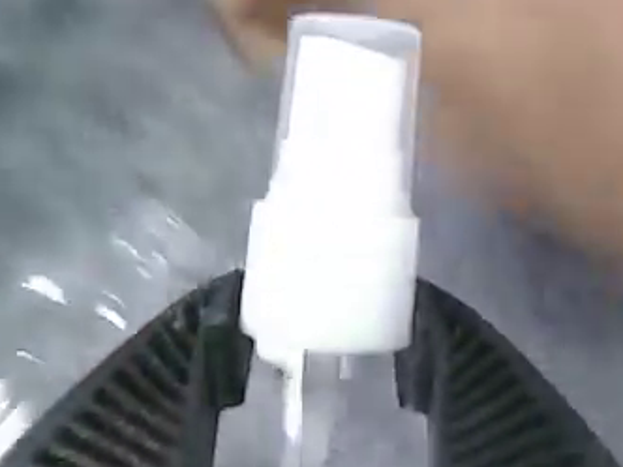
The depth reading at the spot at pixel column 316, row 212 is 11.6 cm.
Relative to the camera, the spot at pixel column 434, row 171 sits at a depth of 22.0 cm.
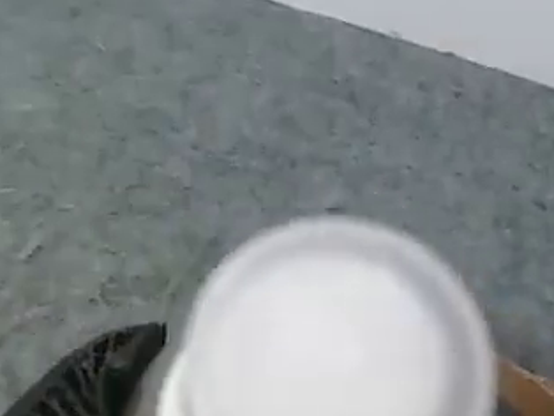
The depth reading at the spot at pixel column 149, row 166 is 42.7 cm.
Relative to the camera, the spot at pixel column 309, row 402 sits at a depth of 7.3 cm.
